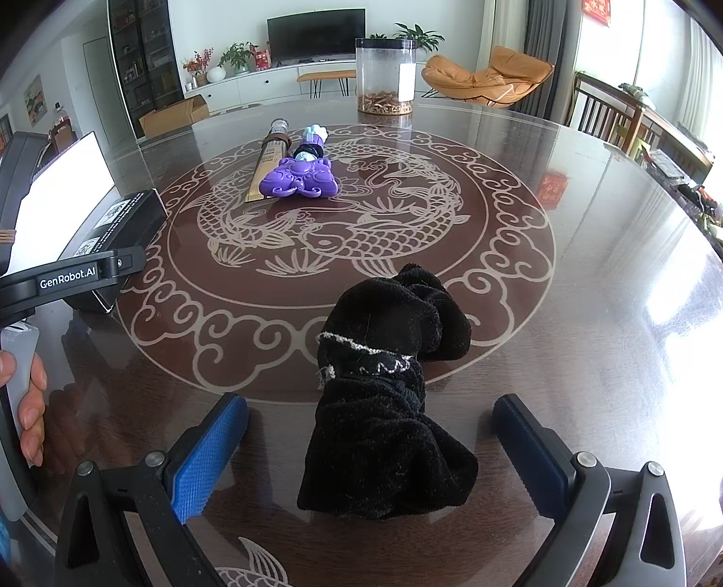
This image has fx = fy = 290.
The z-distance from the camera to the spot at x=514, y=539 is 7.3 centimetres.
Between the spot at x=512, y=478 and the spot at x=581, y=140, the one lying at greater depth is the spot at x=581, y=140.
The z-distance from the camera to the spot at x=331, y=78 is 196.5 centimetres.
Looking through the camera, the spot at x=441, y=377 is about 12.3 centimetres away.
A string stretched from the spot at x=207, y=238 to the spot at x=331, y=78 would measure 251.6 centimetres.
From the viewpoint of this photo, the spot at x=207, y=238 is 19.1 centimetres away.
